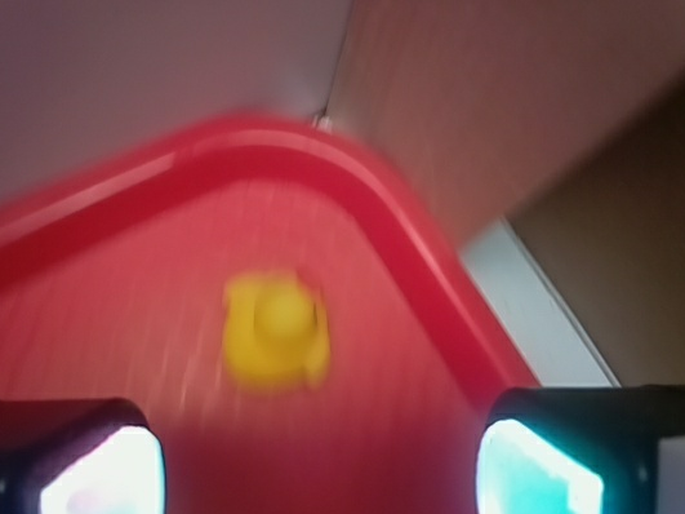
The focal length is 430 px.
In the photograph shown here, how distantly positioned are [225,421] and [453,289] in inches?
3.22

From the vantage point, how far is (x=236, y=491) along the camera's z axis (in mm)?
116

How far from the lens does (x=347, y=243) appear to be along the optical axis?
0.505ft

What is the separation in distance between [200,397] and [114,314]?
37mm

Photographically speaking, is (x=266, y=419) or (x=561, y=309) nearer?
(x=266, y=419)

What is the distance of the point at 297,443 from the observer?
12.5cm

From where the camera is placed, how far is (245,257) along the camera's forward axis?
0.14m

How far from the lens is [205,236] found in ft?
0.47

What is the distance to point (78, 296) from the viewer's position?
0.12 metres

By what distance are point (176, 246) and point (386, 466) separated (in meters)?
0.10

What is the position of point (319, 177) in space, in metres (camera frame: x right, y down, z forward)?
(-0.008, -0.029, 0.155)

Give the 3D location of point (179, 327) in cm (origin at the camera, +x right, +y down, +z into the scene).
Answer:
(-5.1, 2.2, 12.9)

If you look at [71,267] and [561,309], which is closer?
[71,267]

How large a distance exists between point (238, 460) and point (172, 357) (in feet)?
0.12

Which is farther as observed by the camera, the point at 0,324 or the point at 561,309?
the point at 561,309

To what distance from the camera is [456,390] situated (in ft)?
0.47

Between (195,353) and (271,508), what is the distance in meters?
0.05

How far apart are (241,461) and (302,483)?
1.9 cm

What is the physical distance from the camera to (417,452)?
0.13 m

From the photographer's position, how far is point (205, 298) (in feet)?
0.44

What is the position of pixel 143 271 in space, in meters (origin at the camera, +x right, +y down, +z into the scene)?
(-0.064, 0.005, 0.133)
